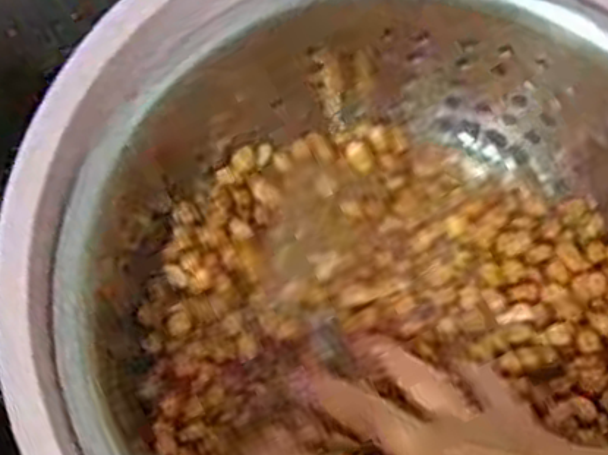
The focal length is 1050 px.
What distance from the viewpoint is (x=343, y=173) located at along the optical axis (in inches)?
20.57

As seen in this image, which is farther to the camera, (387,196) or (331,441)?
(387,196)

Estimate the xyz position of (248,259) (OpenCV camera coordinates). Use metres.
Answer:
(-0.027, 0.015, 0.498)

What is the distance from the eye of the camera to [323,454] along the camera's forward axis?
1.426ft

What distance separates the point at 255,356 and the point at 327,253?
6.3 centimetres

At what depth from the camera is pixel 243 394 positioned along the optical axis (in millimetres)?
473

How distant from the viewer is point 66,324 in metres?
0.407

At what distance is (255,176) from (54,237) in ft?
0.432

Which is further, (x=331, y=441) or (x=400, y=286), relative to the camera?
(x=400, y=286)

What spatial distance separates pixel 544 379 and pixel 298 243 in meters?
0.131

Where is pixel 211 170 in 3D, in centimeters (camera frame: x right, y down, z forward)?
(-4.4, -2.7, 50.6)

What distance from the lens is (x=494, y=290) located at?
50.3 centimetres

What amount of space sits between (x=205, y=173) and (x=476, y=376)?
158mm

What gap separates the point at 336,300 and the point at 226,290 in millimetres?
54

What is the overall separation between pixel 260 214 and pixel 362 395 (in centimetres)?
10.5

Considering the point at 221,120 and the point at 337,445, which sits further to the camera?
the point at 221,120

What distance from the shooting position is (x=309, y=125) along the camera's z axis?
1.731 ft

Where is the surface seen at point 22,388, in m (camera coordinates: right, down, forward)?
(-0.103, 0.059, 0.380)

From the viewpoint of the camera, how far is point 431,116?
1.733 feet

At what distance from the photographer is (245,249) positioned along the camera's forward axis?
1.639 ft

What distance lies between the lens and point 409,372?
1.540 ft
